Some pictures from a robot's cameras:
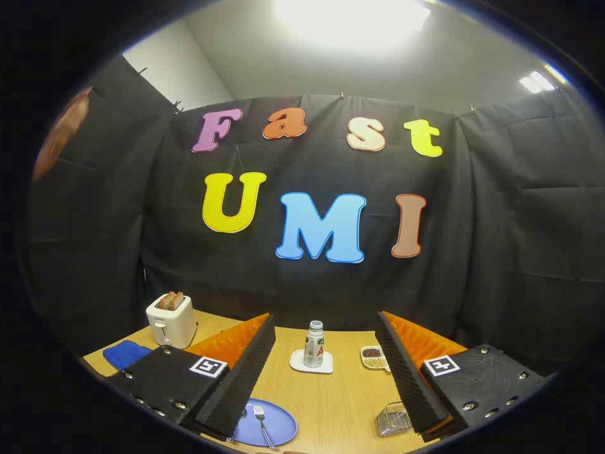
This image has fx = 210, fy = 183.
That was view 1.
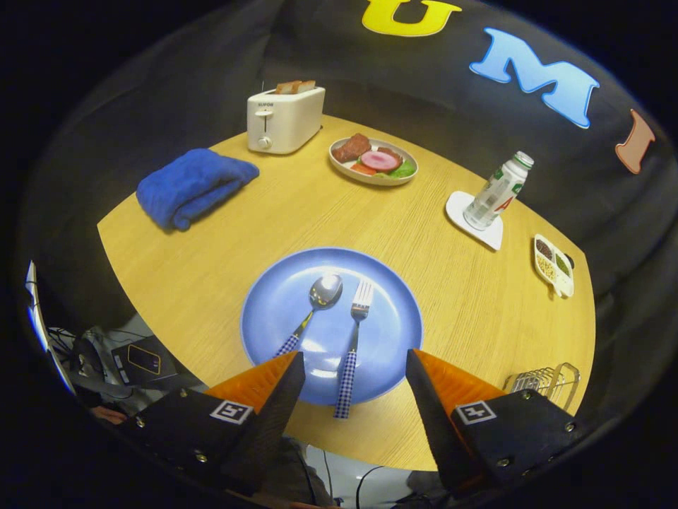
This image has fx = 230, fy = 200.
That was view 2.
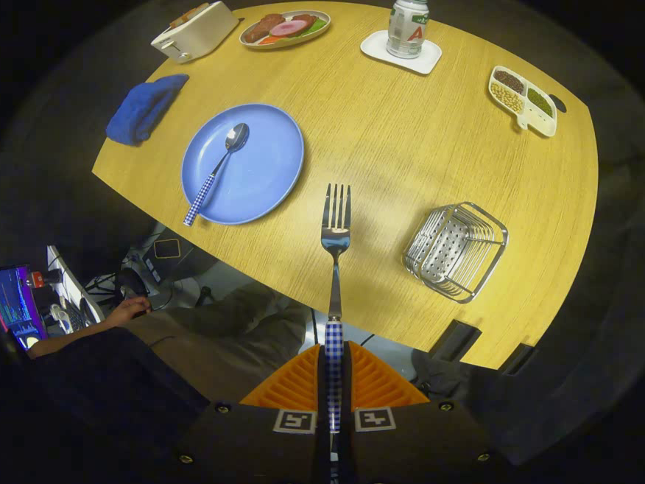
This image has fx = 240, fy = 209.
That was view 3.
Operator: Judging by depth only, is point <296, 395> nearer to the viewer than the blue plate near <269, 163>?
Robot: yes
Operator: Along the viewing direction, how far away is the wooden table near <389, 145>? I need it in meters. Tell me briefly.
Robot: Roughly 0.318 meters from the viewpoint.
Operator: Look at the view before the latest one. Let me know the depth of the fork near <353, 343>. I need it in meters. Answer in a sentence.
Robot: It's roughly 0.239 meters from the lens.
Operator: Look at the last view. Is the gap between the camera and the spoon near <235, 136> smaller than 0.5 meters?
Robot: yes
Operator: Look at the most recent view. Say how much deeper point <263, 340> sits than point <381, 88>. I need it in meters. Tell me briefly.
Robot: Approximately 0.183 meters.
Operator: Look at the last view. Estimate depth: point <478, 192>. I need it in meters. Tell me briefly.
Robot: Roughly 0.299 meters.
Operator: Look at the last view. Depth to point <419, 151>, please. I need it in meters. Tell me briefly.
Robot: 0.311 meters from the camera.
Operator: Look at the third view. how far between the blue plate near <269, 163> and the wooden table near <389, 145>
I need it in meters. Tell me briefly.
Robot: Roughly 0.180 meters.
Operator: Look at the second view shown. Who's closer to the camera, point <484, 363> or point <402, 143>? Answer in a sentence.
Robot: Point <484, 363> is nearer.
